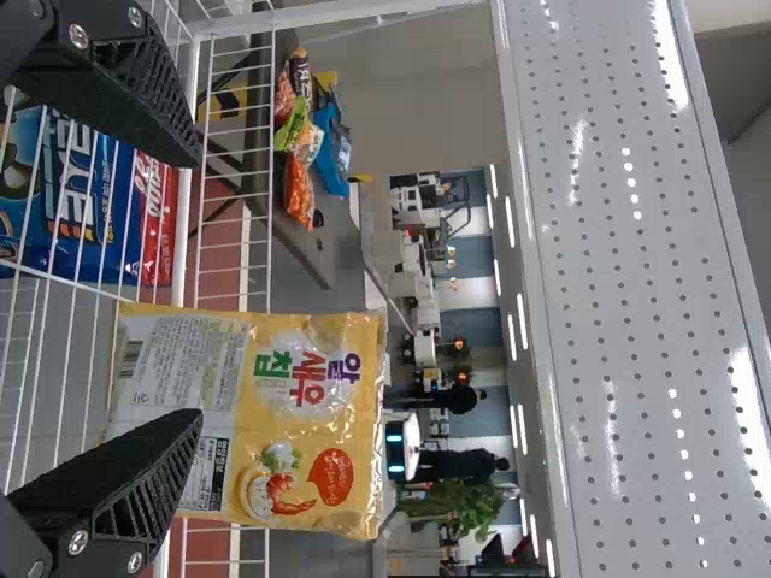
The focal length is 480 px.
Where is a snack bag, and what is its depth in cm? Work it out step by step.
Pixel: (284, 385)
Edge pixels: (111, 415), (380, 427)
Size in pixels = √((380 - 111)² + (427 - 415)²) = 269 px
Physical size ≈ 20.6 cm
Depth = focal length · physical size / size in pixels = 480 · 20.6 / 269 = 36.8 cm
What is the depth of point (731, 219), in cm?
41.4
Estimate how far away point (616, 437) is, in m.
0.39
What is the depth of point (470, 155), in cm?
242.8
